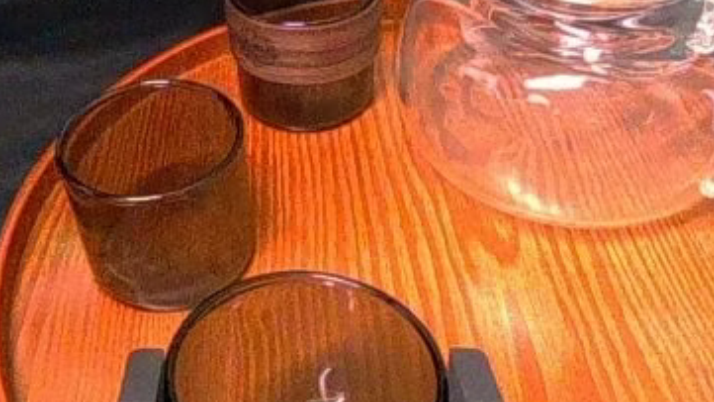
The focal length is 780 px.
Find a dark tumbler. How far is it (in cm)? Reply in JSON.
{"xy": [149, 161], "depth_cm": 32.3}
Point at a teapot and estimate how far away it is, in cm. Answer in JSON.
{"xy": [588, 60], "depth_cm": 26.9}
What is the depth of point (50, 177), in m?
0.339
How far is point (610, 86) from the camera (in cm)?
26.8
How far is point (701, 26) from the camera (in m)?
0.257
